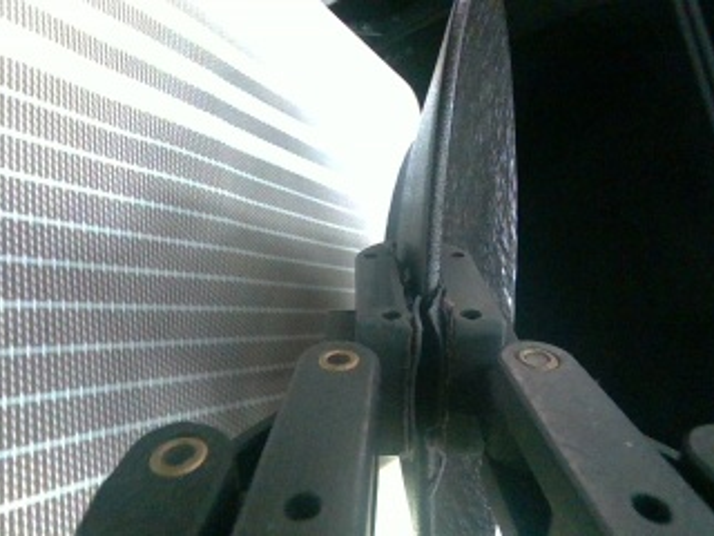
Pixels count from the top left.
estimated 3D distance, the placemat at (114, 224) to the point at (476, 222) ... 12 cm
estimated 3D distance, the point at (63, 429) to the point at (85, 266) ... 5 cm
estimated 3D distance, the point at (39, 253) to the point at (643, 128) ... 122 cm
